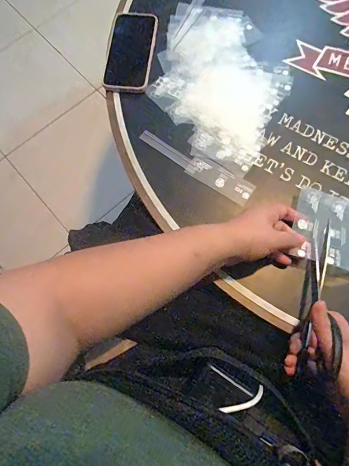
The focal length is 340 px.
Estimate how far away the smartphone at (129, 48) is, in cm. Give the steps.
Edges: (138, 13), (123, 92)
True span across the line of sight: about 13.3 cm
Span in the image = sqrt((138 - 123)^2 + (92 - 13)^2) = 80 px
Distance from the camera = focal length * true span / span in the image = 340 * 13.3 / 80 = 56.5 cm
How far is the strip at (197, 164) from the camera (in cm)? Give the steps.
Edges: (141, 134), (249, 197)
True span across the line of sight: about 18.8 cm
Span in the image = sqrt((249 - 141)^2 + (197 - 134)^2) = 125 px
Distance from the camera = focal length * true span / span in the image = 340 * 18.8 / 125 = 51.1 cm
